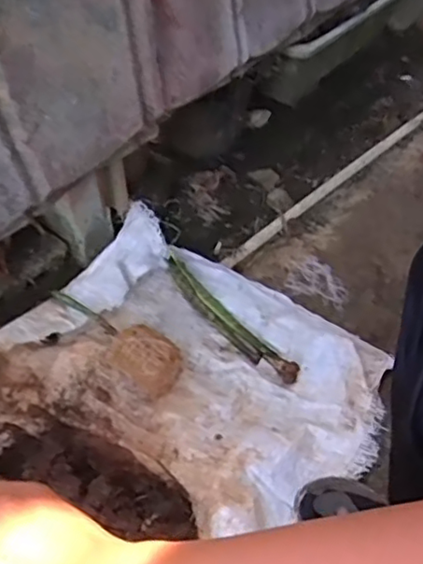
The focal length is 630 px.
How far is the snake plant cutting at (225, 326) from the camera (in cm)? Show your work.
Edges: (168, 267), (296, 381)
True size ~ 26.8 cm
Size in the image = sqrt((296 - 168)**2 + (381 - 267)**2) = 171 px
Depth = focal length * true size / size in the image = 630 * 26.8 / 171 = 98.7 cm
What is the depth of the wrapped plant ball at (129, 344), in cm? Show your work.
Edges: (53, 291), (165, 394)
True size ~ 22.3 cm
Size in the image = sqrt((165 - 53)**2 + (394 - 291)**2) = 152 px
Depth = focal length * true size / size in the image = 630 * 22.3 / 152 = 92.4 cm
